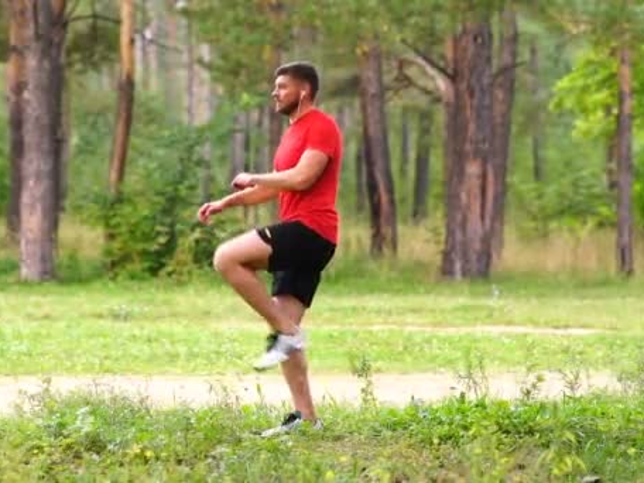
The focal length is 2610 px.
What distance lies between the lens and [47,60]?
142ft

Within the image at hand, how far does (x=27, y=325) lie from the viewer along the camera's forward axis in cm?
2969

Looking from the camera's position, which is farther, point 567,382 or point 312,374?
point 312,374

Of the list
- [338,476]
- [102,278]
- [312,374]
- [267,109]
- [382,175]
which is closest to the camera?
[338,476]

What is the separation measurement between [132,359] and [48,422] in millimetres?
10073

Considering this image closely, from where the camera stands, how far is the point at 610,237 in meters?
54.1

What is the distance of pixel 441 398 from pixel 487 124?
27234 millimetres

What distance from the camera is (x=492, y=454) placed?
40.9 feet

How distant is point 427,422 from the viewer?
47.2 ft

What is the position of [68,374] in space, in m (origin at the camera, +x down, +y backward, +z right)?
(1.12, -21.95, -2.13)

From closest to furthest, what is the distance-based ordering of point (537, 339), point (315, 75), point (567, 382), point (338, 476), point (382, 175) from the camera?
point (338, 476) < point (315, 75) < point (567, 382) < point (537, 339) < point (382, 175)

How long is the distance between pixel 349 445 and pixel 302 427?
0.55m

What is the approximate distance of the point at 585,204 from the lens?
7029cm

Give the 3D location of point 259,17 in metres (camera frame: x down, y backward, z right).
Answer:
(-4.12, -47.99, -1.16)

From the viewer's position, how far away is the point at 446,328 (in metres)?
31.3

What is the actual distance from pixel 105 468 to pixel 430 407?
3.04 meters

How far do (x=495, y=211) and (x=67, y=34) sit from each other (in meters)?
11.0

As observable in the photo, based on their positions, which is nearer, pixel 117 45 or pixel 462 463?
pixel 462 463

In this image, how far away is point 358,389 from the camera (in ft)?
68.3

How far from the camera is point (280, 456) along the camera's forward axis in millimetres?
12752

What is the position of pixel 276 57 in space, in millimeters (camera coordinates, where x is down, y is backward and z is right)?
(-3640, -51564, -907)

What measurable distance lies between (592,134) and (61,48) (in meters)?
11.8

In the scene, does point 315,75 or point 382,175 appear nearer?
point 315,75
